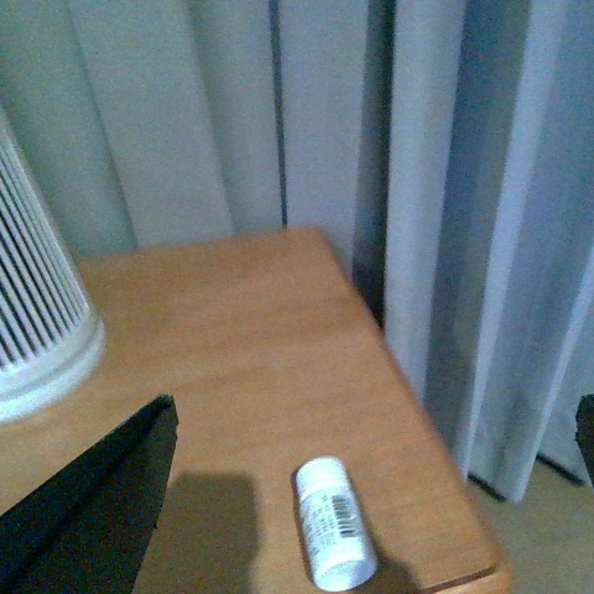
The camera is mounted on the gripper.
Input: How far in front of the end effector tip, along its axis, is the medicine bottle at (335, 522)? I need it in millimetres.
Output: 75 mm.
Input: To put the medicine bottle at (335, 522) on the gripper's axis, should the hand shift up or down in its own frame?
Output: Down.
